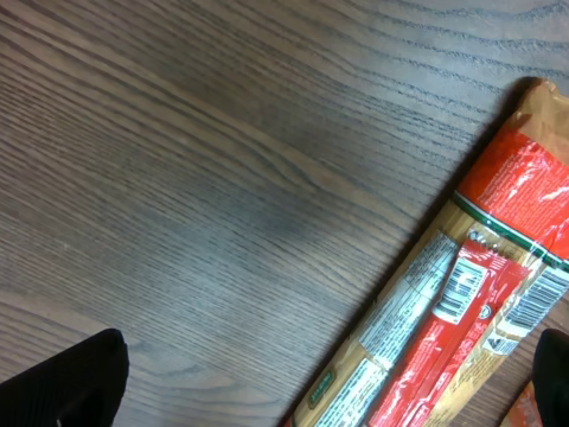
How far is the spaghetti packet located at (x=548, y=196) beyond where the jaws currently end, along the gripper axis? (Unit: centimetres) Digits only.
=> 9.6
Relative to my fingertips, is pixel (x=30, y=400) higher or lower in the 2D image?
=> lower
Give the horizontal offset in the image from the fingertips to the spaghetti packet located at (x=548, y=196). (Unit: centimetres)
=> 10.6 right
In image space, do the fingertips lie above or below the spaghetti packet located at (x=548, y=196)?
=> below
